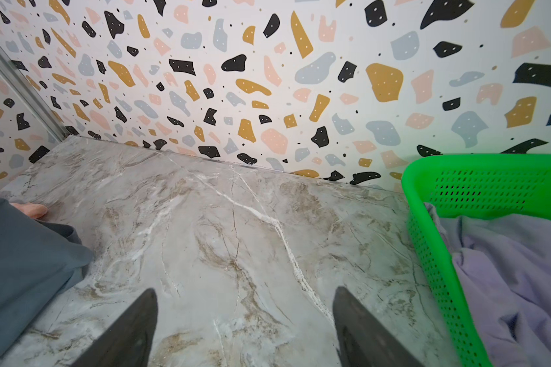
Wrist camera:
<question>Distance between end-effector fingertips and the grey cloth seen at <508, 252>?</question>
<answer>351 mm.</answer>
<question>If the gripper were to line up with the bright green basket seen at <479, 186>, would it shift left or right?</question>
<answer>Right.</answer>
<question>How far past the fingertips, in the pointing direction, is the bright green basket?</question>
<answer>216 mm.</answer>
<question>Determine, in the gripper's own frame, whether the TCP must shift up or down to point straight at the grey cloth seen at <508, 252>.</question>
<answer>Down.</answer>
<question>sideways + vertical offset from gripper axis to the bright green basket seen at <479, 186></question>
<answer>Right 346 mm, down 75 mm.</answer>
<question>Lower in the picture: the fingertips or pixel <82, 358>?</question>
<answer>Pixel <82, 358>.</answer>
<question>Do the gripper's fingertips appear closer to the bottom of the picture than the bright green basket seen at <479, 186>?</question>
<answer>Yes.</answer>
